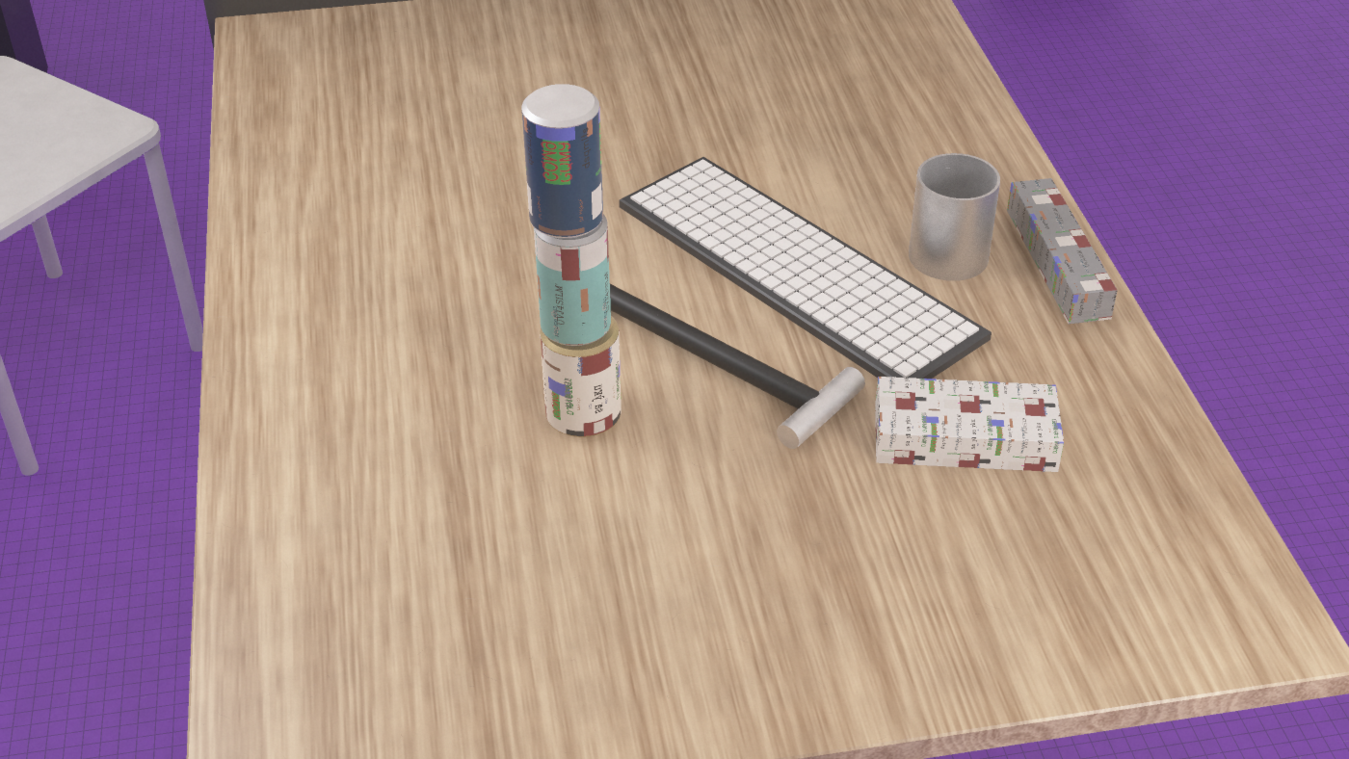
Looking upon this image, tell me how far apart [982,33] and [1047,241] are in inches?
86.23

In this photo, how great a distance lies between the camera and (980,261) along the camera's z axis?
1848mm

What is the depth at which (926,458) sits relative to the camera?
1.630 m

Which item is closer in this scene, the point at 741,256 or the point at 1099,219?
the point at 741,256

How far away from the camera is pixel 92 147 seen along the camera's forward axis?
2.740 meters

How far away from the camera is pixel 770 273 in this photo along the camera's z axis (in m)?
1.838

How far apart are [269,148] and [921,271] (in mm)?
785

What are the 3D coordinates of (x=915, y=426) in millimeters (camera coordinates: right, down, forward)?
(227, 44, 1621)

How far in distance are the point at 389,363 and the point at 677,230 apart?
1.178 feet

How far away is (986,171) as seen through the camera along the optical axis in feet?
6.035

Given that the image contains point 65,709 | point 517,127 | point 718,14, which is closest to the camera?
point 517,127

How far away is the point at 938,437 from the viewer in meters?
1.612

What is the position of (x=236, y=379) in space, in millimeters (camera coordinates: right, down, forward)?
(-439, 0, 1733)

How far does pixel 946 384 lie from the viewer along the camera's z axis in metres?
1.665

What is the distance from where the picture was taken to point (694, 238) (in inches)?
74.13

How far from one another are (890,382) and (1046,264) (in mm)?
283

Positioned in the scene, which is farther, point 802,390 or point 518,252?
point 518,252
